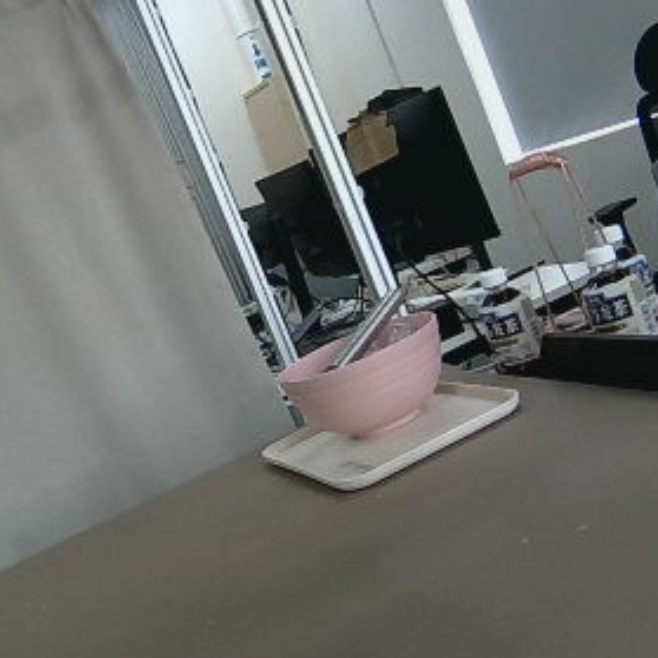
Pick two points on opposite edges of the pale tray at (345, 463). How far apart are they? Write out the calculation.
Physical size ≈ 25.0 cm
Opposite edges: (292, 471), (516, 397)
Size in the image = √((516 - 292)² + (471 - 397)²) = 236 px
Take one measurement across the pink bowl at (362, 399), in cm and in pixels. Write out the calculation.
Physical size ≈ 17.0 cm
Opposite edges: (297, 409), (439, 356)
Size in the image = √((439 - 297)² + (409 - 356)²) = 152 px
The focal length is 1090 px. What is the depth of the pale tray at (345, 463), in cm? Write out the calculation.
Depth = focal length × physical size / size in the image = 1090 × 25.0 / 236 = 115.5 cm
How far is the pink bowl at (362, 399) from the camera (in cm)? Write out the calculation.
Depth = focal length × physical size / size in the image = 1090 × 17.0 / 152 = 121.9 cm
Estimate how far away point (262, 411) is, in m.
2.04
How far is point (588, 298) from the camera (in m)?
1.15
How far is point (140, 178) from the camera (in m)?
2.03
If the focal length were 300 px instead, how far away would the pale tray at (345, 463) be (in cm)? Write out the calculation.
Depth = focal length × physical size / size in the image = 300 × 25.0 / 236 = 31.8 cm
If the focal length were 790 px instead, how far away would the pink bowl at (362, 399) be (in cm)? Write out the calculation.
Depth = focal length × physical size / size in the image = 790 × 17.0 / 152 = 88.4 cm
